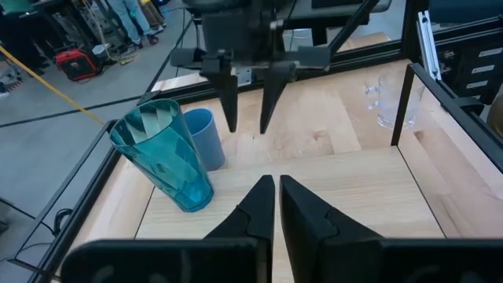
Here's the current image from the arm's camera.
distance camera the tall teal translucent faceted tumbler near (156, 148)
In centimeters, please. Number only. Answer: 28.8
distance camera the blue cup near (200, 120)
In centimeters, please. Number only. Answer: 48.3
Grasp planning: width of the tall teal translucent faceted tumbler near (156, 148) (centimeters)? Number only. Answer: 7.3
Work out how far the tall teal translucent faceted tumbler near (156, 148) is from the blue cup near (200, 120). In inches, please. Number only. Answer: 7.9
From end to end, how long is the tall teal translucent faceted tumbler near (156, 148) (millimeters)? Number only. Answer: 166
